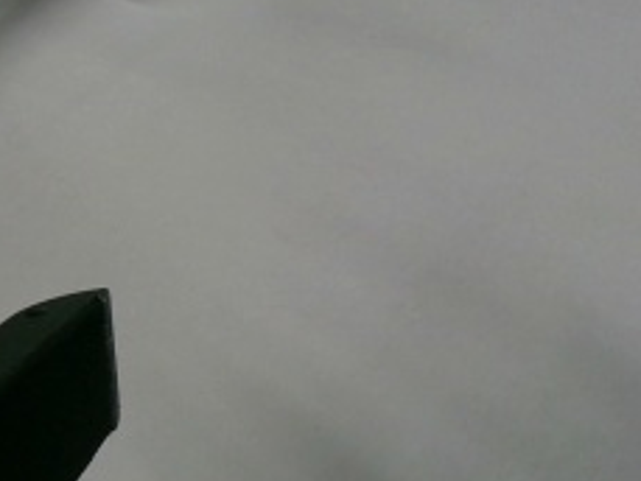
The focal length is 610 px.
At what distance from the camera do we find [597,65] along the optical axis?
219 millimetres

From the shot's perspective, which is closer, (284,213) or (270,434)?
(270,434)

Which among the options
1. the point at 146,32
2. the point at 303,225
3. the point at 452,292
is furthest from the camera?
the point at 146,32

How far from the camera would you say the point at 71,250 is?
23.7 centimetres

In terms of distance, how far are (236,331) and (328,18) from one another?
6.67 inches

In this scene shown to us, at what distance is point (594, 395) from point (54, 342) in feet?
0.41

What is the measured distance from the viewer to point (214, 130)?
0.857ft

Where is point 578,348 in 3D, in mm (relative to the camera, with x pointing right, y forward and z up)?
(67, 155, -28)

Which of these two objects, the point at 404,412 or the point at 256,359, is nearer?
the point at 404,412

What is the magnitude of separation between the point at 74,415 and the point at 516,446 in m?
0.10

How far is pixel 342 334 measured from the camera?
179 mm

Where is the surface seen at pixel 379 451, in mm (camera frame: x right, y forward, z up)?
(15, 153, -54)

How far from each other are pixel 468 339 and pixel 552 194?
57 mm

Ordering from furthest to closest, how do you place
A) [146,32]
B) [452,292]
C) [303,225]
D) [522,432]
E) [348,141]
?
[146,32], [348,141], [303,225], [452,292], [522,432]

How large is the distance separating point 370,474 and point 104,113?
21.9cm

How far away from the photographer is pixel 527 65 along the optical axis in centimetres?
23.0

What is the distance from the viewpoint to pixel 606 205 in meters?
0.18

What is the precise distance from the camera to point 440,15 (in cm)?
26.7

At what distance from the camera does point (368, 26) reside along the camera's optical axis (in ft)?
0.91

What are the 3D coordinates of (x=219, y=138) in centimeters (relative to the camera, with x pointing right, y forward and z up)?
(-4.1, 25.6, 4.2)

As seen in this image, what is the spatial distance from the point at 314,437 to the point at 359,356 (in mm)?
26

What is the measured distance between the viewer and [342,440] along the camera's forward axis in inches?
6.22
